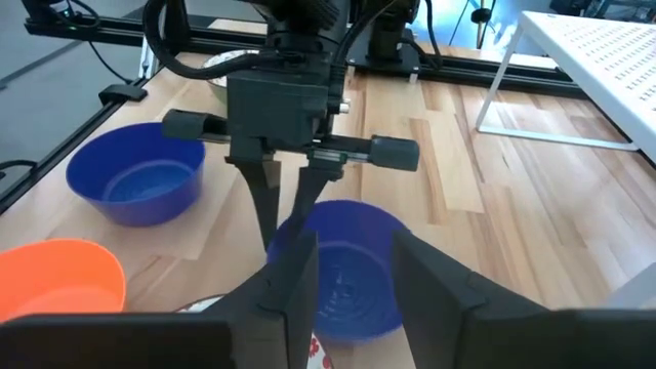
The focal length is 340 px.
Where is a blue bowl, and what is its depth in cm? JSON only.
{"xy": [135, 169], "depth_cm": 35.9}
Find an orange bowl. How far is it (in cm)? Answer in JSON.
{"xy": [63, 277], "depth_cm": 25.2}
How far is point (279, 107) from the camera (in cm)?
17.5
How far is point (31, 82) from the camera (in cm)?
194.0
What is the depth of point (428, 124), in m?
0.47
